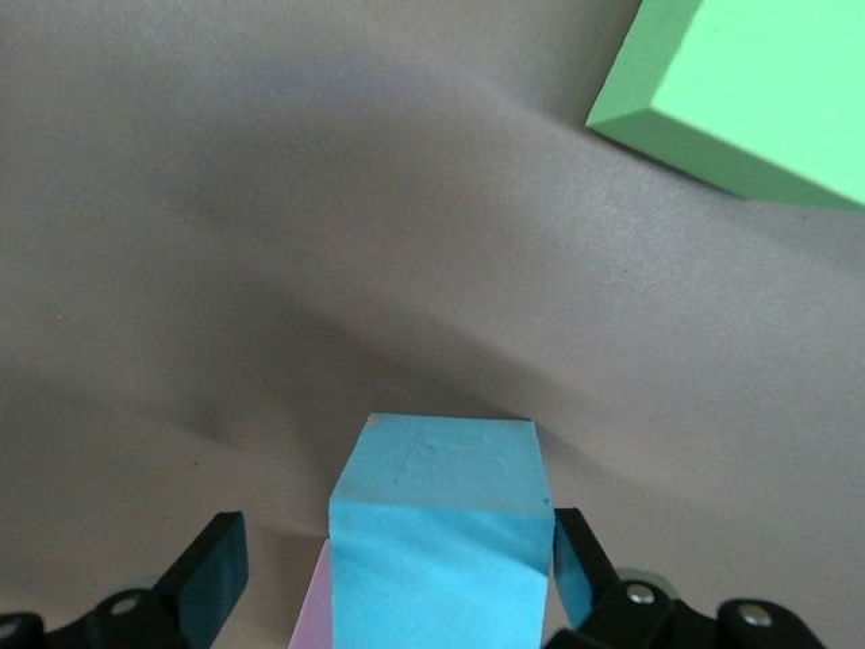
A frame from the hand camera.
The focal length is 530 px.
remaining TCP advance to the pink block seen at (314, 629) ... 25 millimeters
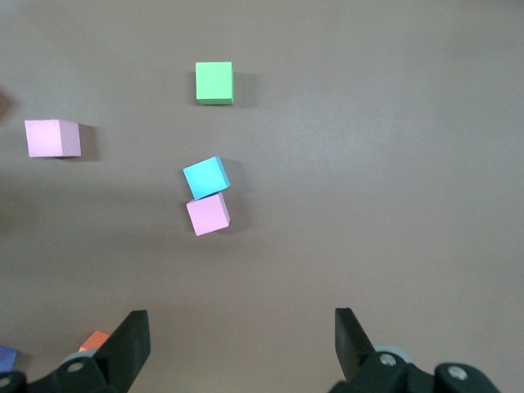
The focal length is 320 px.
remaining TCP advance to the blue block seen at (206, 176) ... 394 millimeters
